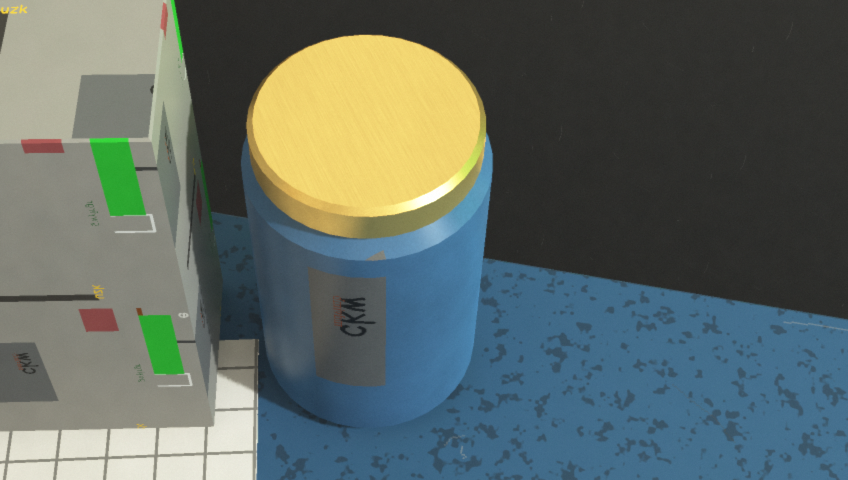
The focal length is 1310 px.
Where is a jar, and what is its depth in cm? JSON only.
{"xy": [367, 225], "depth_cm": 39.1}
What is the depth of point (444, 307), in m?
0.439
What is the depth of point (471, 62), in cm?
80.2
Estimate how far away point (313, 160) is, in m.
0.396
